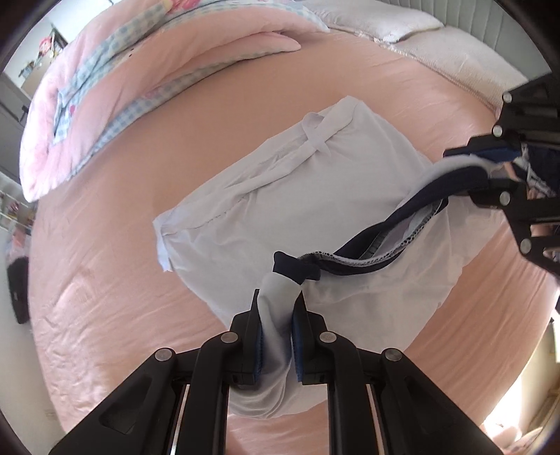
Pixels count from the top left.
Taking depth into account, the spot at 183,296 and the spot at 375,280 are 24.2cm apart.
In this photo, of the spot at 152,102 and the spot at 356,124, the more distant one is the spot at 152,102.
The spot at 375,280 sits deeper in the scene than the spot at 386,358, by 11.6cm.
